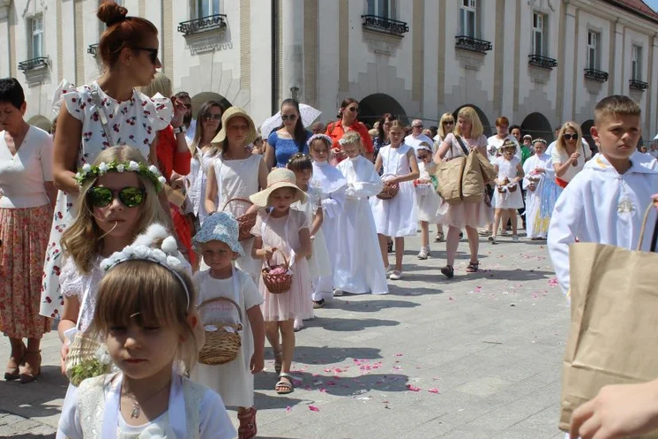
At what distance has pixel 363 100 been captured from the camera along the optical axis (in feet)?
71.7

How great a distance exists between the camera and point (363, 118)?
21.9 m

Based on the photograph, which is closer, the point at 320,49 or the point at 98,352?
the point at 98,352

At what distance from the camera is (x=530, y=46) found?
27.4 metres

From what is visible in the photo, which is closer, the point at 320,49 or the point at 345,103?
the point at 345,103

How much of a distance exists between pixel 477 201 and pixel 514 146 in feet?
14.8

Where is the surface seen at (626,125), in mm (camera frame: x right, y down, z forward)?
(1566, -490, 4338)

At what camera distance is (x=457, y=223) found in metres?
10.8

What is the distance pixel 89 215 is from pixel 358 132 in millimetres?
7237

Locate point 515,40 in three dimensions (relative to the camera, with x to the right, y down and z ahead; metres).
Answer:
(6.02, -5.79, 26.50)

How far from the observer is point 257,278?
20.8ft

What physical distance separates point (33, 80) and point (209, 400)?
28021 millimetres

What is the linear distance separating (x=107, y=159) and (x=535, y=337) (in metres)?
5.09

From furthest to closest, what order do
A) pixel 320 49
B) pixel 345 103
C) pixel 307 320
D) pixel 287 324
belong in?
pixel 320 49 > pixel 345 103 > pixel 307 320 > pixel 287 324

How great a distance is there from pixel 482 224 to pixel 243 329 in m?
7.00

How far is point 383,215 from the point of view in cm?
1096

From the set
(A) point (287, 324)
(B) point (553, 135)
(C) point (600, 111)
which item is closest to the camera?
(C) point (600, 111)

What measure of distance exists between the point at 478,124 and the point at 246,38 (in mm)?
10470

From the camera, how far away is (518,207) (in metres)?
15.3

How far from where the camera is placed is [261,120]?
20.4m

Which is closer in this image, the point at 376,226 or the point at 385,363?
the point at 385,363

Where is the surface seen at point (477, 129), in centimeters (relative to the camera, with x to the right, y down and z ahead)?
(206, -125, 1130)

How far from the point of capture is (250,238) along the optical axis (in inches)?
245
